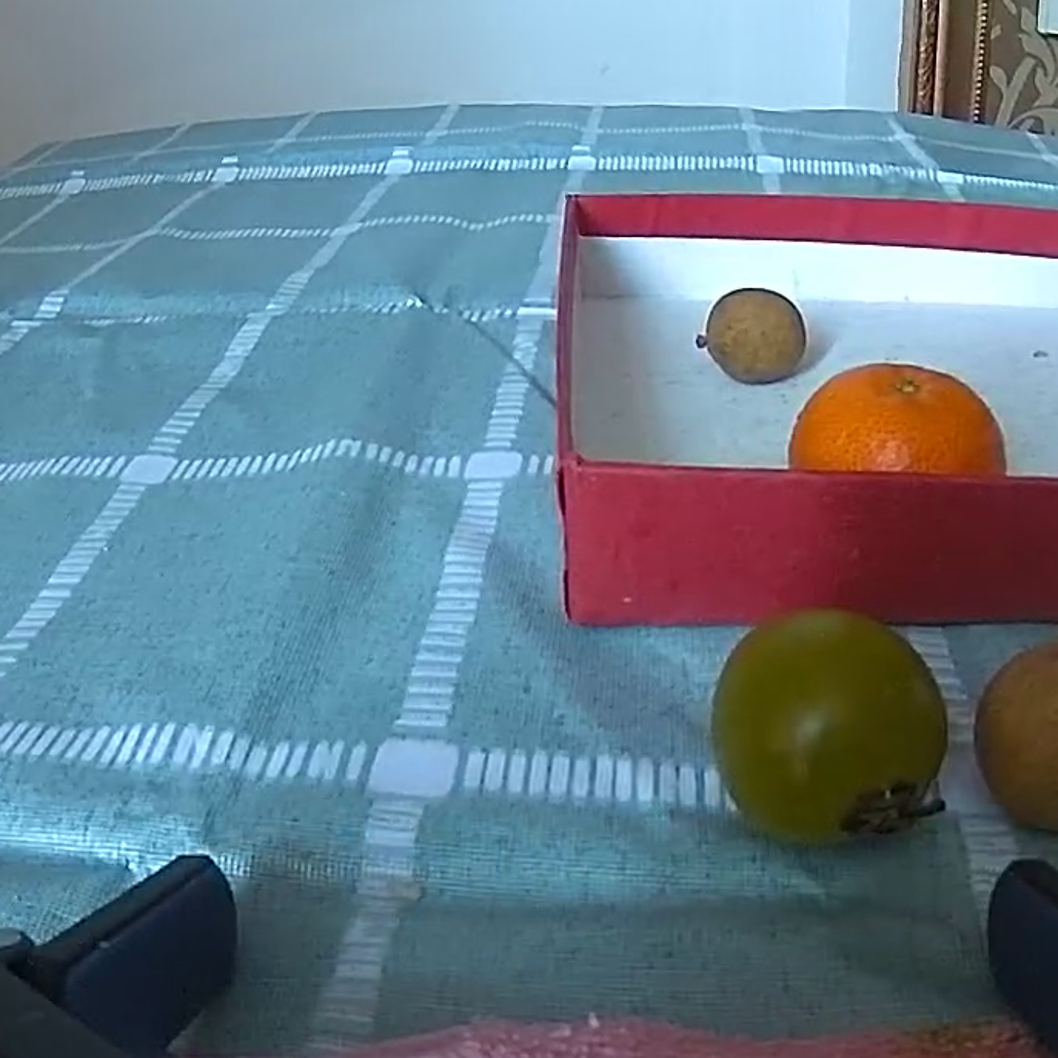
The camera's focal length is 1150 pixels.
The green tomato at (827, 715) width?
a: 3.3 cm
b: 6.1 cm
a: 3.3 cm
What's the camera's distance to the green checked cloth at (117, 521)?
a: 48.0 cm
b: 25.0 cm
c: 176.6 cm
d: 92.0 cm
b: 25.0 cm
